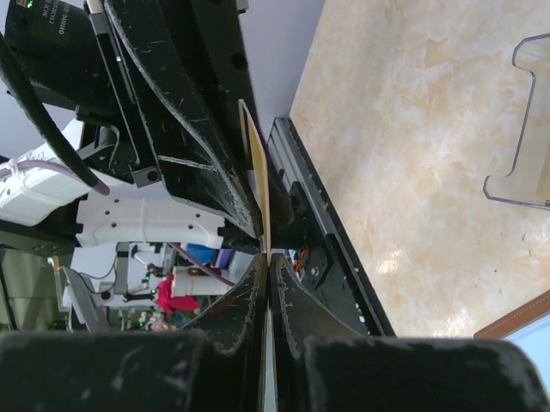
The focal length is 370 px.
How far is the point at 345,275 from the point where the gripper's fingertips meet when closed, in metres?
0.368

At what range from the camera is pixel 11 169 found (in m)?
0.403

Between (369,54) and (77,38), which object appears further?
(369,54)

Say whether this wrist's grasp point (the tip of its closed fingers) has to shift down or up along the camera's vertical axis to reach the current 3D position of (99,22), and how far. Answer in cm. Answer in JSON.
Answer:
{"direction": "up", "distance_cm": 10.9}

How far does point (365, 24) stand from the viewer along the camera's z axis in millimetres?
494

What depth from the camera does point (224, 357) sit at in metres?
0.042

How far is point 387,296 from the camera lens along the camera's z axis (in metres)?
0.412

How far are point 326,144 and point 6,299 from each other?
15.069ft

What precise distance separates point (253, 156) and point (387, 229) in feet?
1.004

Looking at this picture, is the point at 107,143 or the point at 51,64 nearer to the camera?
the point at 51,64

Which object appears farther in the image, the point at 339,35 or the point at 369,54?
the point at 339,35

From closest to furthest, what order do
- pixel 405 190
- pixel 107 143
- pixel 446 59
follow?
pixel 107 143, pixel 446 59, pixel 405 190

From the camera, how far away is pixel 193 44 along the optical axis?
179mm

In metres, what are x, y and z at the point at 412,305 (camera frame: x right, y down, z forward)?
(0.140, 0.102, 0.373)

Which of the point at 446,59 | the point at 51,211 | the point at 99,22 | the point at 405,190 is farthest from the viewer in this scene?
the point at 51,211

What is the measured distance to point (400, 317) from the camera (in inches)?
15.32

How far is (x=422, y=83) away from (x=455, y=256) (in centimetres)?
18.1

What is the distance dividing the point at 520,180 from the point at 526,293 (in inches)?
3.27

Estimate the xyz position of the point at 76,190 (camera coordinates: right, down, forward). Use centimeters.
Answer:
(-20.5, -1.6, 38.4)

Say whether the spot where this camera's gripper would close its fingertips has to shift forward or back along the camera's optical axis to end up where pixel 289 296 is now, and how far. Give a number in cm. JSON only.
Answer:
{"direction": "back", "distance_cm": 5.1}

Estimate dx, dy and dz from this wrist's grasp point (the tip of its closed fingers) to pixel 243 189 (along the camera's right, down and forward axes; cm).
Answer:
(-1.1, -2.8, 0.1)

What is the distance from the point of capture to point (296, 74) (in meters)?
0.758

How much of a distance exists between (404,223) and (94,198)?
39.6cm

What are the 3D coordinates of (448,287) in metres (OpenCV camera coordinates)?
(0.157, 0.073, 0.331)

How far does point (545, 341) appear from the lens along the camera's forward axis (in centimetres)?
23.8

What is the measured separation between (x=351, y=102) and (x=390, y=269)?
9.55 inches

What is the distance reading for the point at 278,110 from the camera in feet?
2.670
